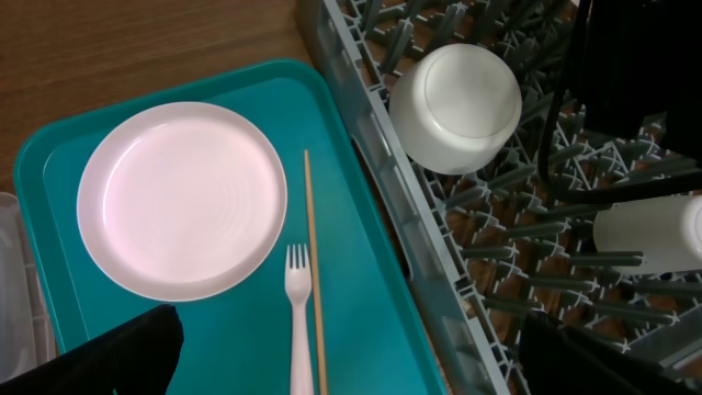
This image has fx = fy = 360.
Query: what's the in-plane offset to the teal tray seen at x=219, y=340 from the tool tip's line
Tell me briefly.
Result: I'd say 4.8 in to the left and 7.5 in down.
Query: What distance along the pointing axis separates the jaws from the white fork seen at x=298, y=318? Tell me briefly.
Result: 7.0 in.
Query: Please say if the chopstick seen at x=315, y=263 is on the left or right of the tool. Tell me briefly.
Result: Left, no doubt.
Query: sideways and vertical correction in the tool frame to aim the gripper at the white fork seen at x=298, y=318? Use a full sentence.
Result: The gripper should go 1.9 in to the left and 6.8 in down.
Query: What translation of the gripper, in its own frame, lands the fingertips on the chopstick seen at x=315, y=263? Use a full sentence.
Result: Move 1.4 in to the left, 5.4 in down and 8.3 in forward.
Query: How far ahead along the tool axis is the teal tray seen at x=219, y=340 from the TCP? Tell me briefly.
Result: Something like 6.5 in.
